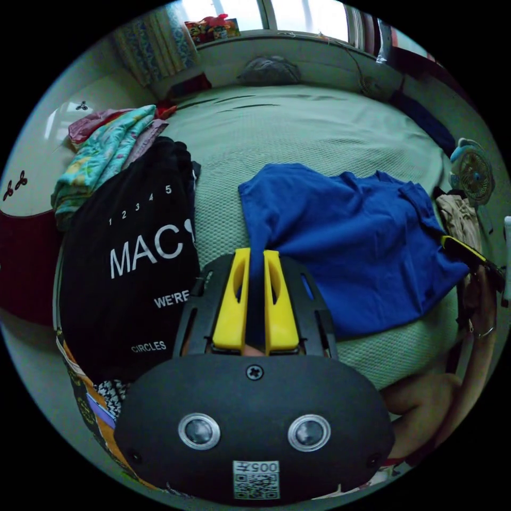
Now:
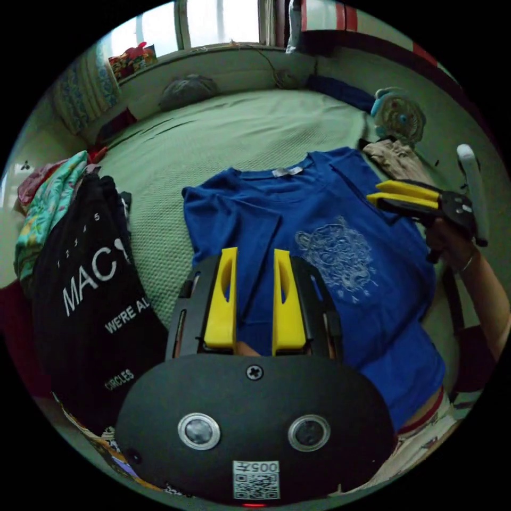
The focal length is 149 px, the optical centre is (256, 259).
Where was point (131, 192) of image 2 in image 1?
[201, 164]
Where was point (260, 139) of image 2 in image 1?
[344, 151]
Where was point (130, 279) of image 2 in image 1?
[193, 265]
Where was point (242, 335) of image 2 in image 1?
hidden
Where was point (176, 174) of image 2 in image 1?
[253, 161]
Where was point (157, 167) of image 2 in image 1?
[232, 146]
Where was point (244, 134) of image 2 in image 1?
[328, 139]
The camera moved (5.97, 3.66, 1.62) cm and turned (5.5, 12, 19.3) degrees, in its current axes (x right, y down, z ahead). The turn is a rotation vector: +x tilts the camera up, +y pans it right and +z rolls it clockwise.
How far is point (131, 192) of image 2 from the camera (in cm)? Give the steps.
Match in image 1: (201, 164)
Lens distortion: too large to triangulate
Depth ≈ 33.4 cm
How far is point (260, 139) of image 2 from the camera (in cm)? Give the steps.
Match in image 1: (344, 151)
Lens distortion: too large to triangulate
Depth ≈ 39.7 cm
